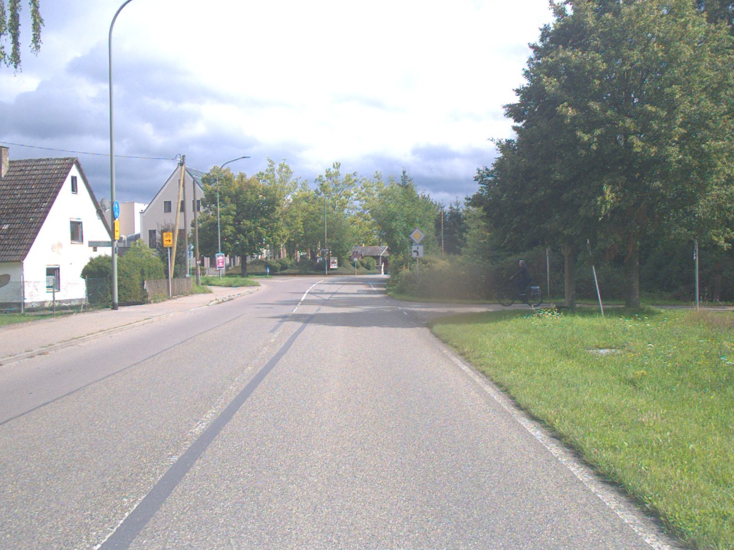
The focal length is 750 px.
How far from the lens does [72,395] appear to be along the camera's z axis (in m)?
9.23

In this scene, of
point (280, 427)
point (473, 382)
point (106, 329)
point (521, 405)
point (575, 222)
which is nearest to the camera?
point (280, 427)

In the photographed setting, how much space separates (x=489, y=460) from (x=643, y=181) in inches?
696

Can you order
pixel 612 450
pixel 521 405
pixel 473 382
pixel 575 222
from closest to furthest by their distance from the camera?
1. pixel 612 450
2. pixel 521 405
3. pixel 473 382
4. pixel 575 222

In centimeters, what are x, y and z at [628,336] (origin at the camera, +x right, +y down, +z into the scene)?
(499, 113, 1437)

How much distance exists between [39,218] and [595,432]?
36.0m

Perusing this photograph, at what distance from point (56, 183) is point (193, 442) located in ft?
117

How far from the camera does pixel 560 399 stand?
27.9ft

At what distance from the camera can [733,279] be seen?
96.9 feet

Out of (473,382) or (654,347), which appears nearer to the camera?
(473,382)

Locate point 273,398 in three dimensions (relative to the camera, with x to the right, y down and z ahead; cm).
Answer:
(-113, 143, 915)

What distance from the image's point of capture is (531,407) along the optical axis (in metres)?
8.40

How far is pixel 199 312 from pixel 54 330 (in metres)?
8.83

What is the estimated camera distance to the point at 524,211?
24.2 m

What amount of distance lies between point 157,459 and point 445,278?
32.1 m

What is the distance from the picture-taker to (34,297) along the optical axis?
1432 inches

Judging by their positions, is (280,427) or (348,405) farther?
(348,405)

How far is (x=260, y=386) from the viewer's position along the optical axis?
9.98 meters

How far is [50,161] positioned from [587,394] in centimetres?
3750

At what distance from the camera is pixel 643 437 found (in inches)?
263

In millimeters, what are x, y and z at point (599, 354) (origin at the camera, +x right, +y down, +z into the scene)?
(3635, 1179, 11773)

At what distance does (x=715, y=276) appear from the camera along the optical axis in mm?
30361
